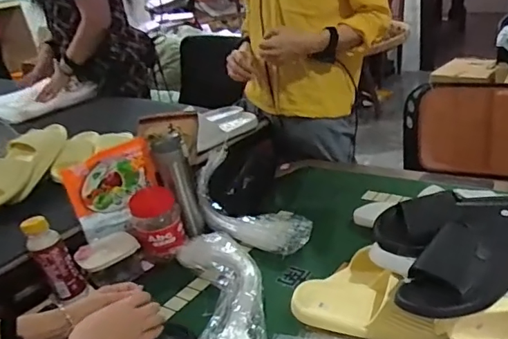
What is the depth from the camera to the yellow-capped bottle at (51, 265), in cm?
92.7
